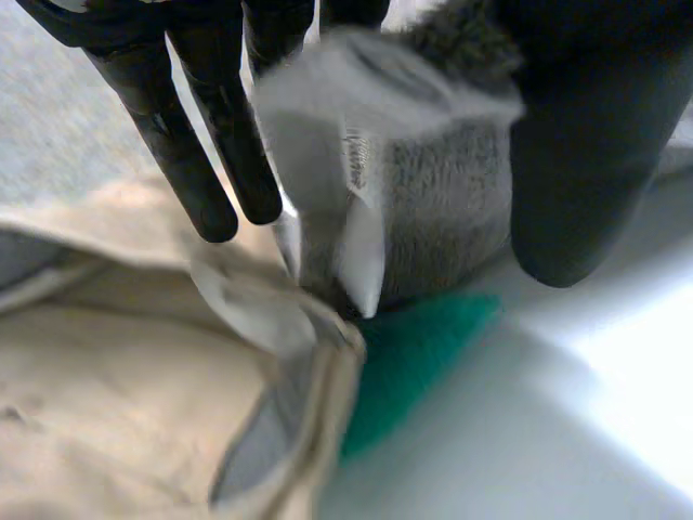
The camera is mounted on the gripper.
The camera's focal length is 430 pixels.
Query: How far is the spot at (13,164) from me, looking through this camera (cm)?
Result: Somewhere near 52.2 cm.
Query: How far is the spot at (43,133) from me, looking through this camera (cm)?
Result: Somewhere near 52.4 cm.
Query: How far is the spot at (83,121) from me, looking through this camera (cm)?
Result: Somewhere near 53.4 cm.
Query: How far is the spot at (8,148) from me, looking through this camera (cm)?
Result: Somewhere near 51.6 cm.
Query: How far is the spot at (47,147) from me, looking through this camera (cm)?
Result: Somewhere near 52.9 cm.
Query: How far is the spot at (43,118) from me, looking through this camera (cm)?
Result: Somewhere near 51.9 cm.
